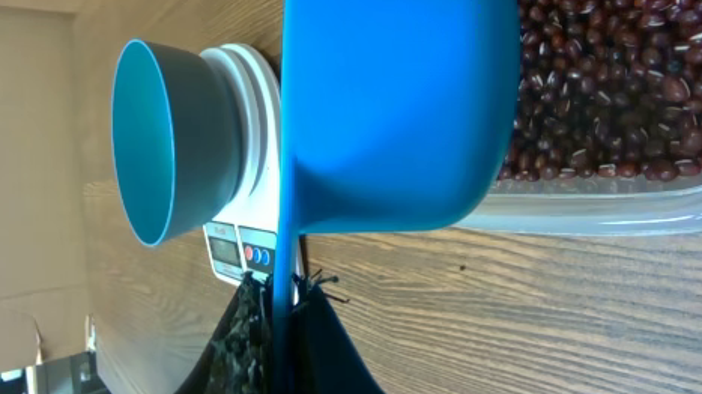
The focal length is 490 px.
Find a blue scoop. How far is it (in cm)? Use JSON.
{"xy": [399, 71], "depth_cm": 8.9}
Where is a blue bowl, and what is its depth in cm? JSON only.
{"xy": [175, 133], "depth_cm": 32.6}
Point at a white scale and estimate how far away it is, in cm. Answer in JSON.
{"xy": [242, 229], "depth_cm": 43.2}
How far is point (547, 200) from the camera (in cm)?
16.3
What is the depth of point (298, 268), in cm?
38.8
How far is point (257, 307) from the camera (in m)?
0.08
